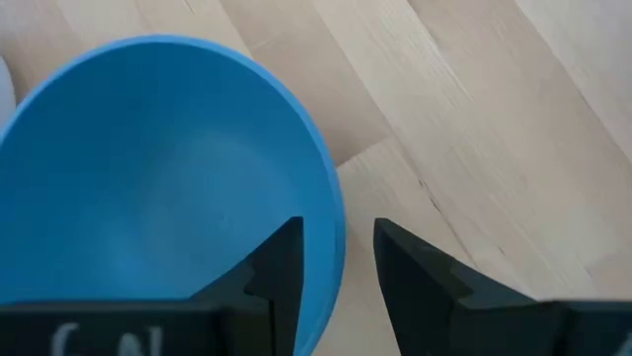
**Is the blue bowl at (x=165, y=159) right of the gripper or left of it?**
left

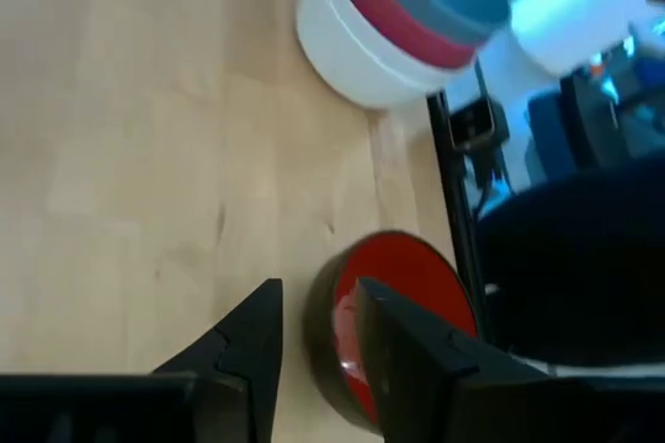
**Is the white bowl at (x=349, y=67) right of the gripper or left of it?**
right

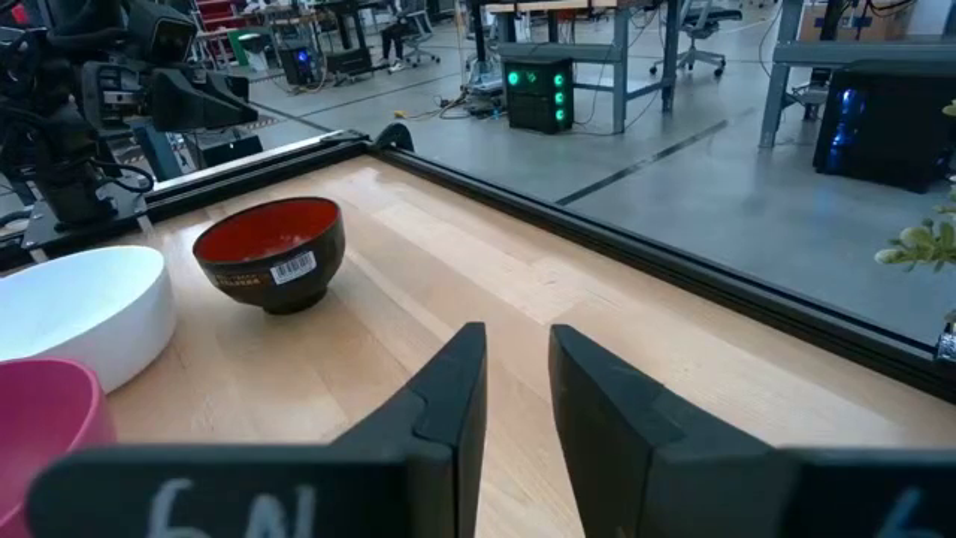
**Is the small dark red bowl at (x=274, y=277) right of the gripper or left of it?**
left

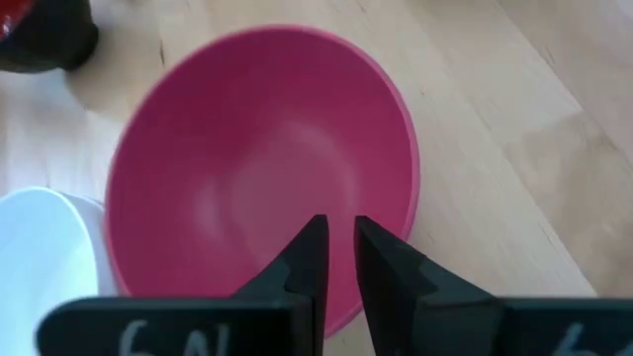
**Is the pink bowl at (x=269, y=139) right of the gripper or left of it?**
left

